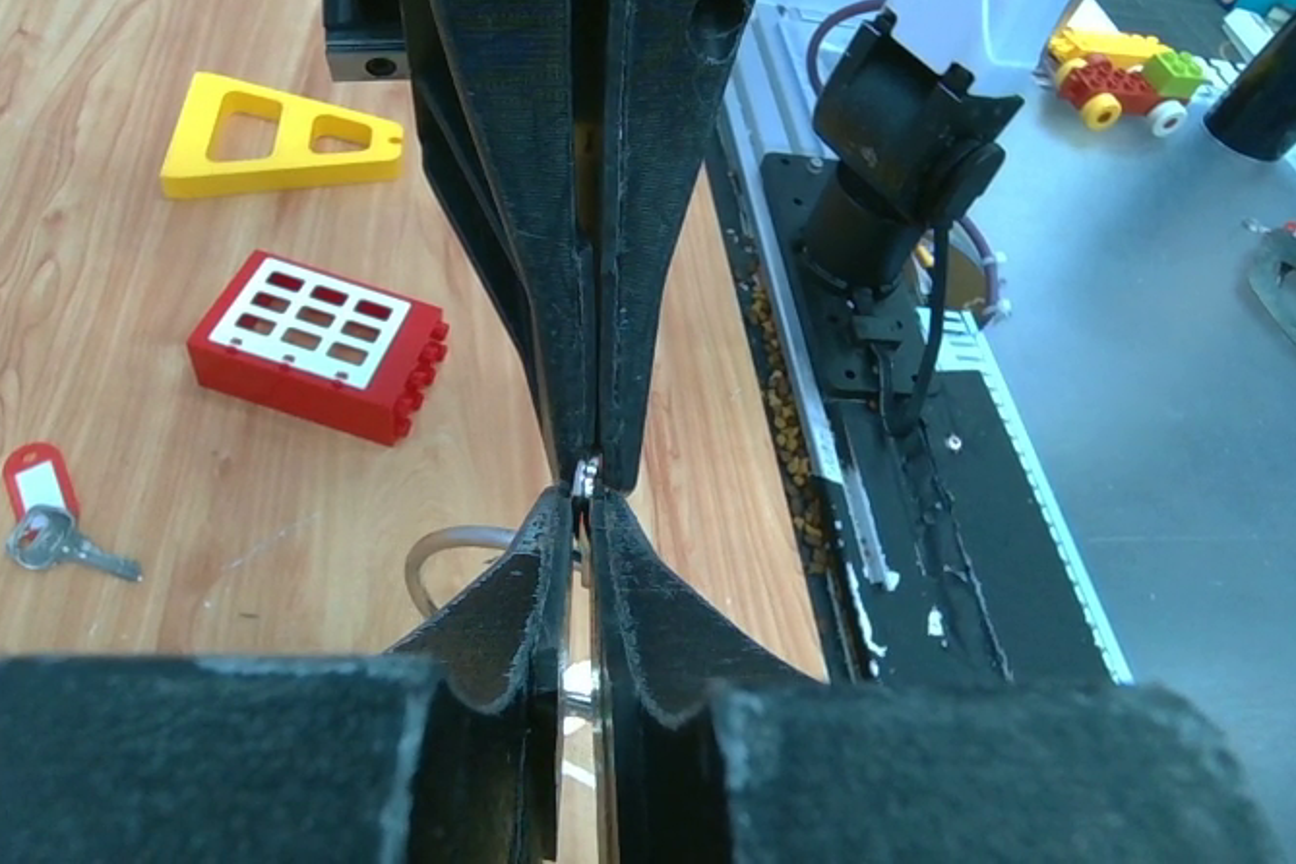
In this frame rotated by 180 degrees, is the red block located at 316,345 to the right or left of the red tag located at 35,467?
left
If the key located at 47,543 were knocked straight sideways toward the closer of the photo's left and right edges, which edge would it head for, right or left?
left
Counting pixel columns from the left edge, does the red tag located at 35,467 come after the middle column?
no
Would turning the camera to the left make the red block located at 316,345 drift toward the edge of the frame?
no
